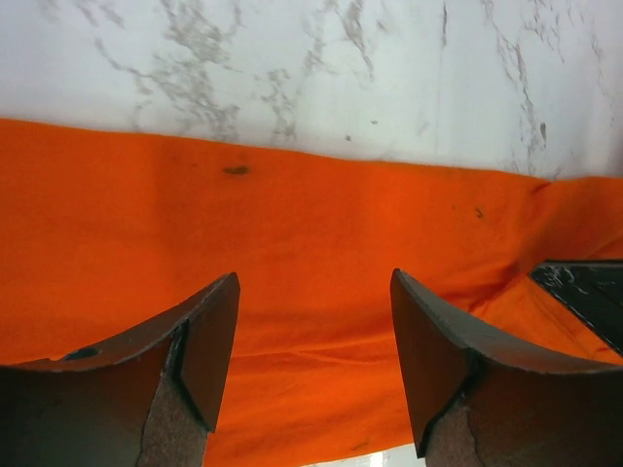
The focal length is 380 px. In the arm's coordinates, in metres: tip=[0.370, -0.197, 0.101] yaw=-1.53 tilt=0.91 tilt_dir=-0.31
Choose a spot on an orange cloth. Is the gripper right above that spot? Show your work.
Orange cloth: pixel (293, 224)
Spot straight below the gripper: (258, 260)
Offset right in the image ≈ 0.021 m
Offset up in the image ≈ 0.021 m
Image right, in the arm's axes = (cos(yaw), sin(yaw)) = (cos(-1.53), sin(-1.53)) = (0.041, -0.999)
Image up, in the arm's axes = (-sin(yaw), cos(yaw)) = (0.999, 0.041)
Move = offset right · image right + offset up · image up = 0.021 · (0.041, -0.999) + 0.021 · (0.999, 0.041) = (0.022, -0.020) m
Goal = tip + move = (0.370, -0.197) + (0.022, -0.020) = (0.392, -0.217) m
Length of the move = √(0.022² + (-0.020)²) = 0.030 m
Lined up (within 0.02 m)? 0.030 ≥ 0.02, so no
